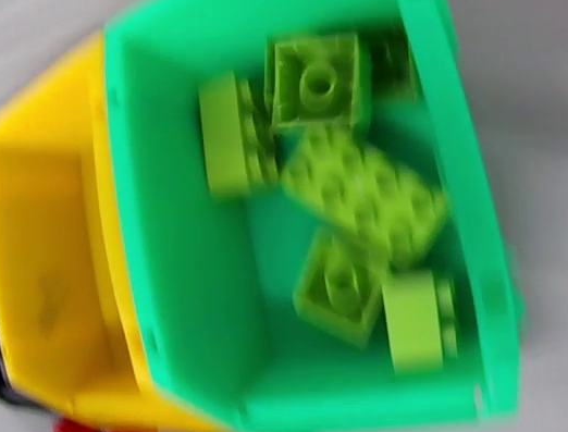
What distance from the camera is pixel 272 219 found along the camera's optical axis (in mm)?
213

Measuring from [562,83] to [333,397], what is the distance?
0.512 ft

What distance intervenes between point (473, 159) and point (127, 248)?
0.114 meters

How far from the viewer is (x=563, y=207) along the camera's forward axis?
0.160 m

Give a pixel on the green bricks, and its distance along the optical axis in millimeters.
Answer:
(359, 202), 173 millimeters

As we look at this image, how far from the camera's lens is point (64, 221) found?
0.256 metres

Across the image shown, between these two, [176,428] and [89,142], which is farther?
[89,142]

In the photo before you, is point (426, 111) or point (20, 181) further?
point (20, 181)

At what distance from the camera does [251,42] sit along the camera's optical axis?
0.615 feet

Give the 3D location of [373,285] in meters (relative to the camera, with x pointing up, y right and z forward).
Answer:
(-0.026, 0.034, 0.171)

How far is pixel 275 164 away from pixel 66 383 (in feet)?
0.562

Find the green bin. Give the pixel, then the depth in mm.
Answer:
[180,273], 166 mm

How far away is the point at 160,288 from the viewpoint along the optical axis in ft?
0.505

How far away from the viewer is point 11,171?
8.92 inches

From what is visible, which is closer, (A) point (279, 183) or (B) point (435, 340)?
(B) point (435, 340)

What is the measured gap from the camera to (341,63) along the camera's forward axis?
154 millimetres

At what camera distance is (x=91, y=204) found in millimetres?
270

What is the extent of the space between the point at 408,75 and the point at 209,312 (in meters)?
0.120

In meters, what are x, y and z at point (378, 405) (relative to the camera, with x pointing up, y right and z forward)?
(-0.066, 0.032, 0.148)
